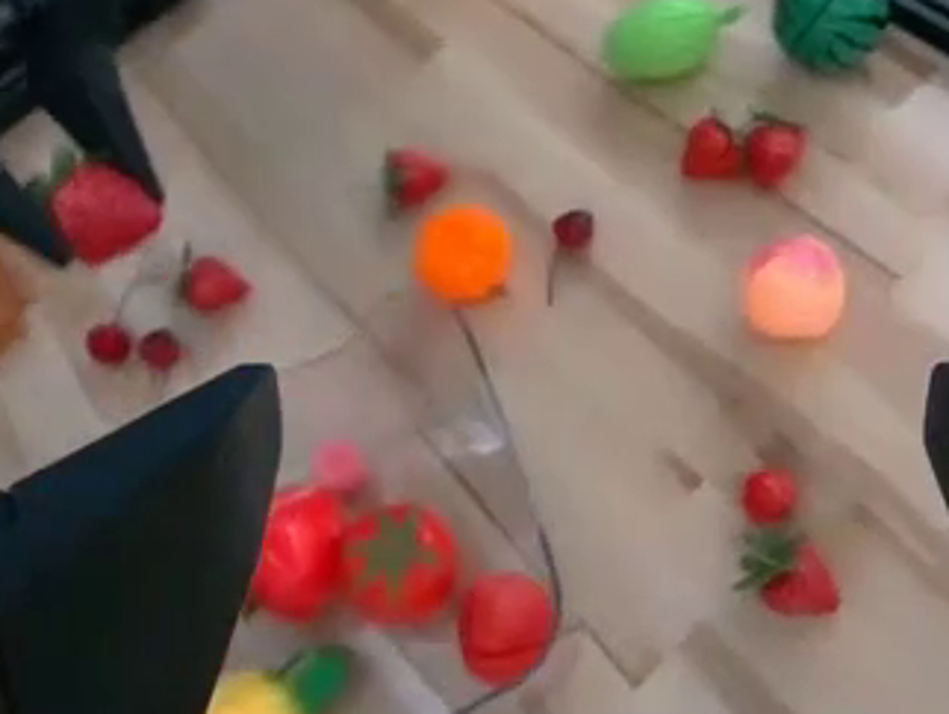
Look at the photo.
Moving the tomato @ (399,541) over to the red strawberry @ (711,154) requires a horizontal shift in the frame to the right.
In image terms, the vertical direction the red strawberry @ (711,154) must move to reach the tomato @ (399,541) is down.
